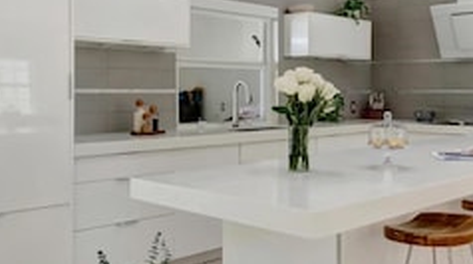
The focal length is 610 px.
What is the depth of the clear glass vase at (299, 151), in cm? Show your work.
Edges: (299, 124), (298, 172)
Physical size ≈ 18.6 cm
Size in pixels = √((299 − 298)² + (172 − 124)²) = 48 px
Depth = focal length × physical size / size in pixels = 610 × 18.6 / 48 = 236.4 cm
